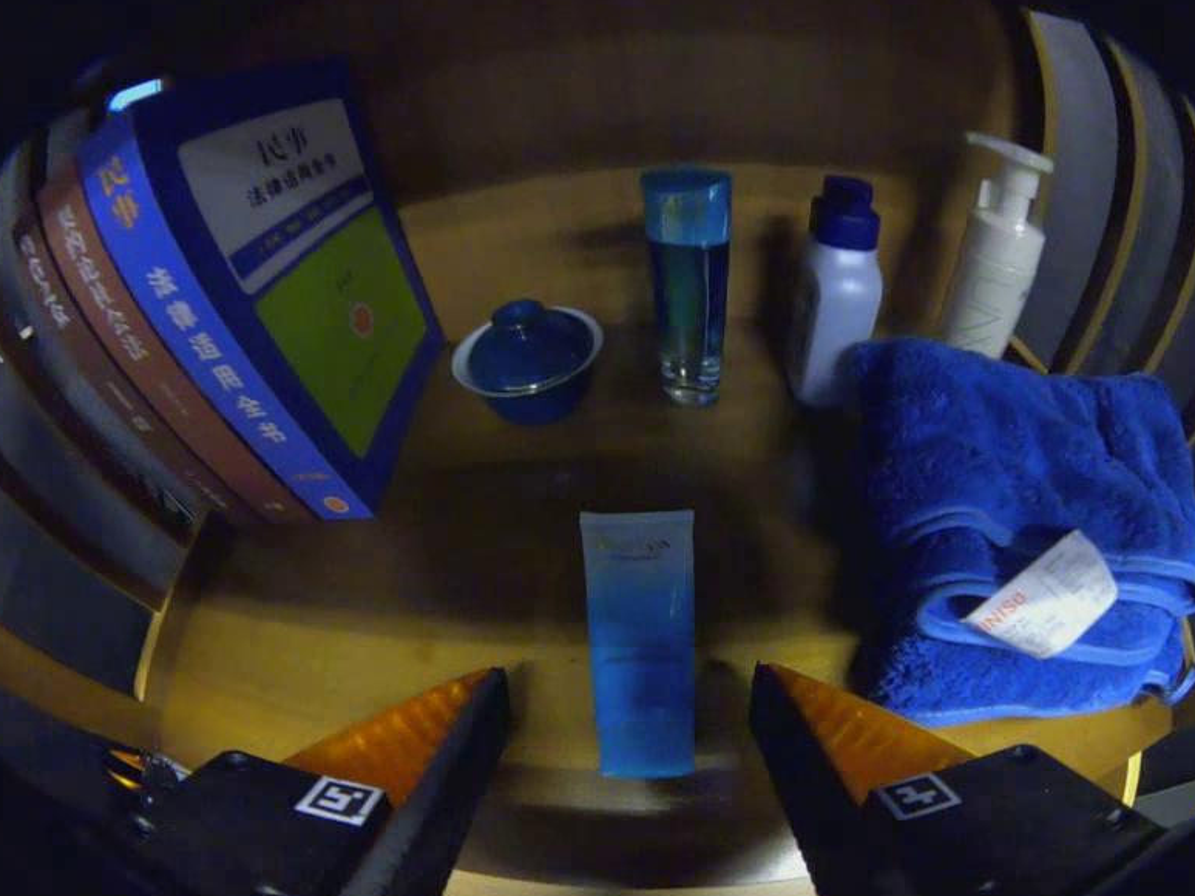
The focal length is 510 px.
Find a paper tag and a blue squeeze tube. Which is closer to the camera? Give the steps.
Paper tag: pixel (1042, 614), depth ≈ 9.8 cm
Blue squeeze tube: pixel (630, 541), depth ≈ 21.1 cm
Compare the depths: 9.8 < 21.1
Closer to the camera: paper tag
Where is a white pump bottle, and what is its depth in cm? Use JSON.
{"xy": [1001, 240], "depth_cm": 16.1}
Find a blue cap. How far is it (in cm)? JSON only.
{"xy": [686, 193], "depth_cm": 15.5}
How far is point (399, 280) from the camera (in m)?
0.268
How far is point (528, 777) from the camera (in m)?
0.149
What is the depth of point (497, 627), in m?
0.192
